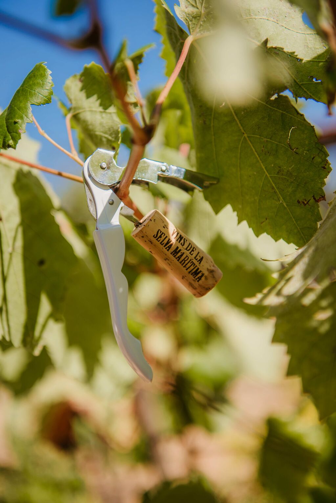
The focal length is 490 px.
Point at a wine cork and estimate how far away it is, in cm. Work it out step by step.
Location: (177, 253)
Edges: (141, 220), (212, 287)
Apparent span = sqrt((212 - 141)^2 + (287 - 220)^2) = 98 px
Real span: about 4.8 cm
Distance from the camera = focal length * real span / apparent span = 490 * 4.8 / 98 = 24.0 cm
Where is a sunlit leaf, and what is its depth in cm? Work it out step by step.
Location: (93, 109)
Edges: (84, 66), (100, 148)
Apparent span = sqrt((100 - 84)^2 + (148 - 66)^2) = 84 px
Real span: about 5.1 cm
Distance from the camera = focal length * real span / apparent span = 490 * 5.1 / 84 = 29.8 cm
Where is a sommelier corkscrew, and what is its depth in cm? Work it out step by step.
Location: (114, 237)
Edges: (112, 153), (130, 366)
Apparent span = sqrt((130 - 112)^2 + (366 - 153)^2) = 214 px
Real span: about 10.0 cm
Distance from the camera = focal length * real span / apparent span = 490 * 10.0 / 214 = 22.9 cm
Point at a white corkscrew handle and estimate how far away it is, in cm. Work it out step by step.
Location: (113, 270)
Edges: (87, 162), (146, 381)
Apparent span = sqrt((146 - 87)^2 + (381 - 162)^2) = 227 px
Real span: about 10.2 cm
Distance from the camera = focal length * real span / apparent span = 490 * 10.2 / 227 = 22.0 cm
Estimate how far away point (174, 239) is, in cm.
24.0
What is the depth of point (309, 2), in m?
0.195
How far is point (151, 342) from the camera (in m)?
0.447
